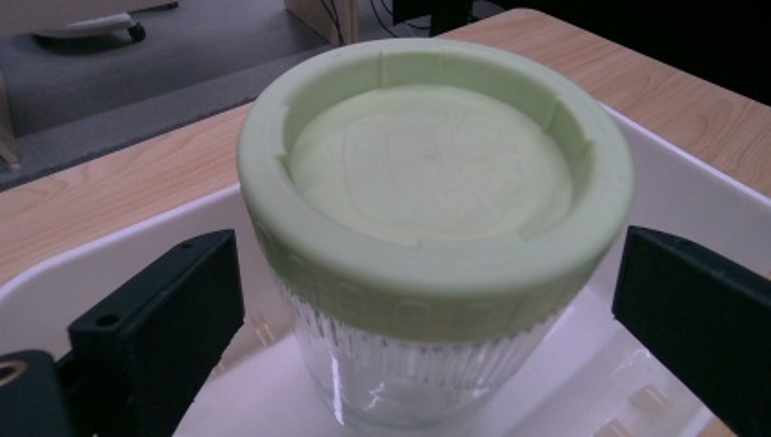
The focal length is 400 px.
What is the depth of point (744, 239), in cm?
14.6
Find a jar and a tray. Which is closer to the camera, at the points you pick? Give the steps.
Jar: pixel (428, 274), depth ≈ 5.8 cm
Tray: pixel (682, 182), depth ≈ 15.8 cm
Depths: 5.8 < 15.8
Closer: jar
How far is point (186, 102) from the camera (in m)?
1.359
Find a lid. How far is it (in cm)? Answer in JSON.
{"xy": [433, 172], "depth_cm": 8.8}
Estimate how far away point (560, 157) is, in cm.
8.9
